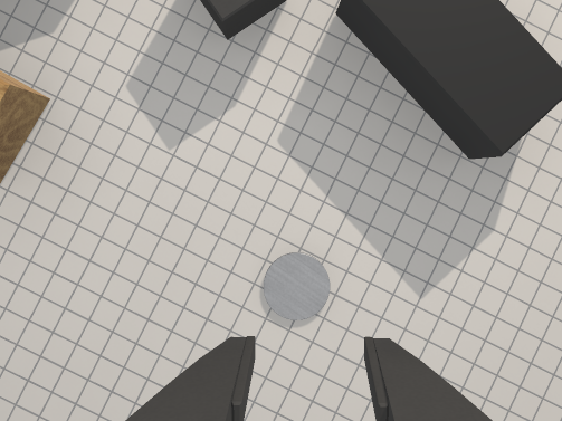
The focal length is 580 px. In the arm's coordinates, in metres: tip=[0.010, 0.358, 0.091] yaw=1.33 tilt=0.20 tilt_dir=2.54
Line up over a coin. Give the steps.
Coin: pixel (296, 286)
Spot straight below the gripper: (296, 293)
Error right in the picture: about 0.000 m
Error up in the picture: about 0.002 m
Picture right, in the arm's axes = (cos(yaw), sin(yaw)) = (cos(1.33), sin(1.33)) = (0.238, 0.971)
Picture up, in the arm's axes = (-sin(yaw), cos(yaw)) = (-0.971, 0.238)
Move = error right * picture right + error up * picture up = 0.000 * (0.238, 0.971) + 0.002 * (-0.971, 0.238) = (-0.002, 0.000) m
Goal = tip + move = (0.010, 0.358) + (-0.002, 0.000) = (0.008, 0.358) m
Distance to move = sqrt((-0.002)^2 + 0.000^2) = 0.002 m
Already lined up (within 0.02 m)? 0.002 < 0.02, so yes
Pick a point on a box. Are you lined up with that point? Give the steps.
Box: pixel (453, 45)
Spot straight below the gripper: (296, 293)
Error right in the picture: about 0.048 m
Error up in the picture: about 0.083 m
Picture right, in the arm's axes = (cos(yaw), sin(yaw)) = (cos(1.33), sin(1.33)) = (0.238, 0.971)
Picture up, in the arm's axes = (-sin(yaw), cos(yaw)) = (-0.971, 0.238)
Move = error right * picture right + error up * picture up = 0.048 * (0.238, 0.971) + 0.083 * (-0.971, 0.238) = (-0.069, 0.066) m
Goal = tip + move = (0.010, 0.358) + (-0.069, 0.066) = (-0.059, 0.424) m
Distance to move = sqrt((-0.069)^2 + 0.066^2) = 0.095 m
Lined up (within 0.02 m)? 0.095 >= 0.02, so no
